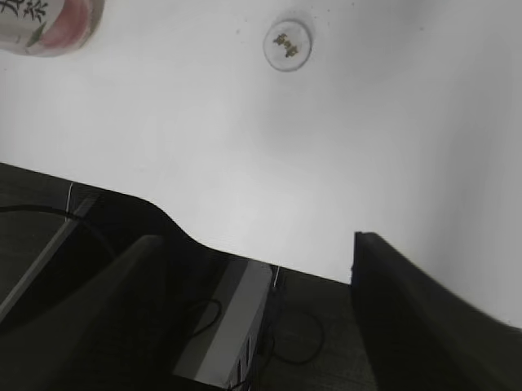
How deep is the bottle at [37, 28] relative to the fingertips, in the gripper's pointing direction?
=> The approach depth from the fingertips to the bottle at [37, 28] is about 140 mm.
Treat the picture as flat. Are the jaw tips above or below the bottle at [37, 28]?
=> In the picture, the jaw tips are below the bottle at [37, 28].
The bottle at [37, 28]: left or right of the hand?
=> The bottle at [37, 28] lies to the gripper's left.
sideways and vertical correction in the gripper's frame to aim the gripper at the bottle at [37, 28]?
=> The in-plane displacement from the gripper axis to the bottle at [37, 28] amounts to 119 mm to the left and 58 mm up.
